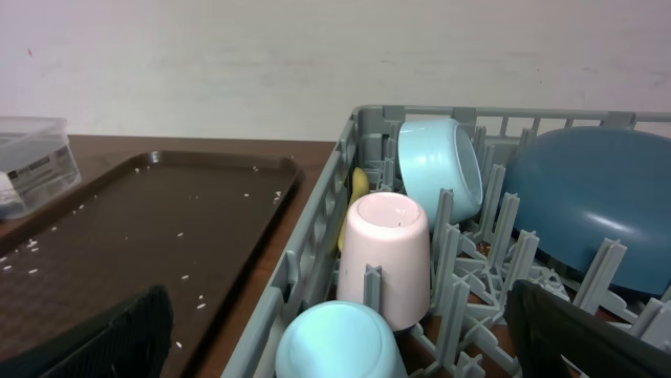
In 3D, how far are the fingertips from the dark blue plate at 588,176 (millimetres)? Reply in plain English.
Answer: From the end effector fingertips to the dark blue plate it is 299 millimetres.
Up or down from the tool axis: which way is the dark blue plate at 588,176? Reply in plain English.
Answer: In the gripper frame, pointing straight at the dark blue plate at 588,176 requires the gripper to move down.
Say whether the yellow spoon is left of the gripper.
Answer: nope
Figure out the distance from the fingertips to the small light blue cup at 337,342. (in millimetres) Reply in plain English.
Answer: From the end effector fingertips to the small light blue cup at 337,342 it is 70 millimetres.
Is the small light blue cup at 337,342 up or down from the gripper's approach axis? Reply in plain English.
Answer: For pointing at the small light blue cup at 337,342, the required vertical shift in the gripper frame is down.
